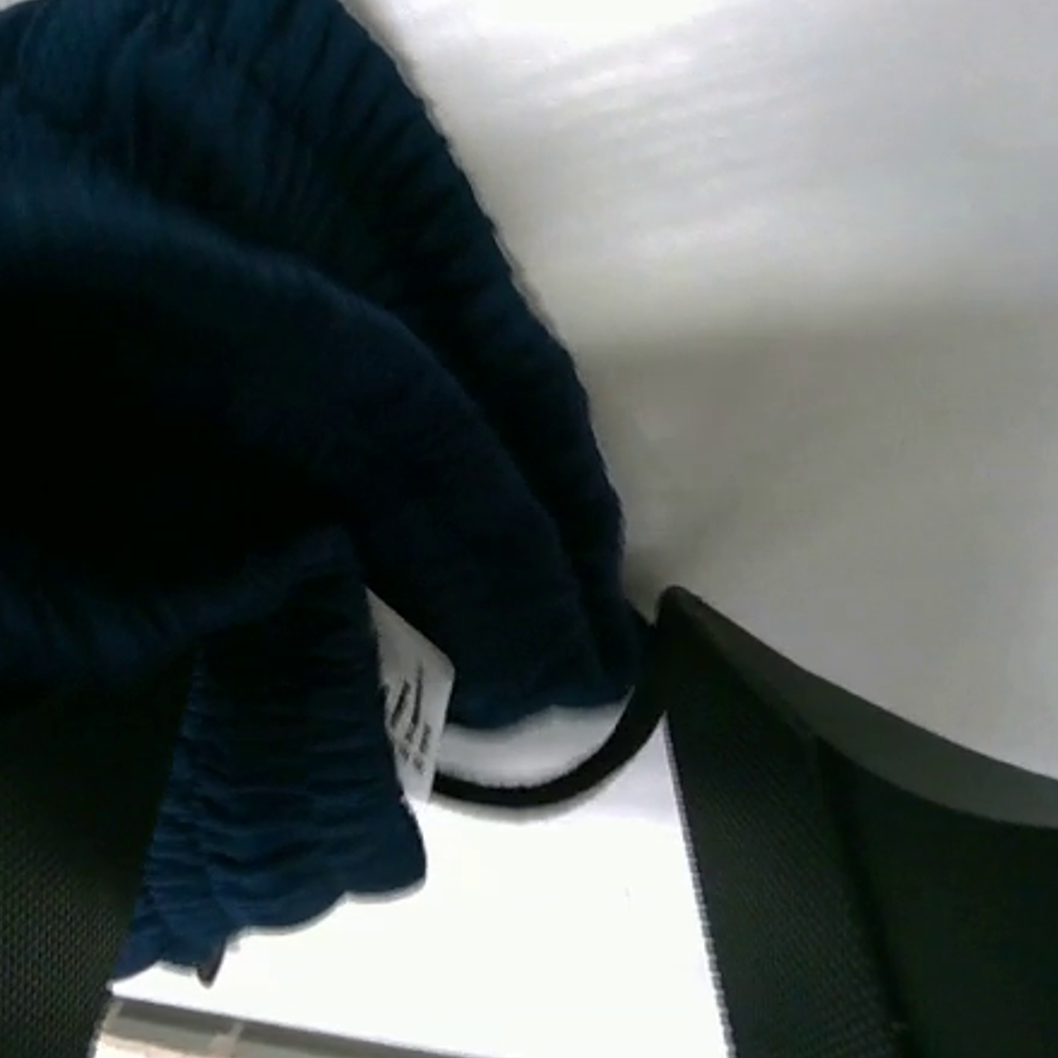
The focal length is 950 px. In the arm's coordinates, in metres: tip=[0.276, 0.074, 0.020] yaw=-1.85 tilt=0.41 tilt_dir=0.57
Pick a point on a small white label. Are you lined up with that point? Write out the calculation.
Small white label: pixel (412, 710)
Where the gripper would land: (422, 602)
Error right in the picture ≈ 0.005 m
Error up in the picture ≈ -0.005 m
Picture right, in the arm's axes = (cos(yaw), sin(yaw)) = (cos(-1.85), sin(-1.85)) = (-0.276, -0.961)
Picture up, in the arm's axes = (-sin(yaw), cos(yaw)) = (0.961, -0.276)
Move = error right × picture right + error up × picture up = 0.005 × (-0.276, -0.961) + (-0.005) × (0.961, -0.276) = (-0.006, -0.003) m
New position = tip + move = (0.276, 0.074) + (-0.006, -0.003) = (0.270, 0.071) m
Length of the move = √((-0.006)² + (-0.003)²) = 0.007 m
Lined up (within 0.02 m)? 0.007 < 0.02, so yes
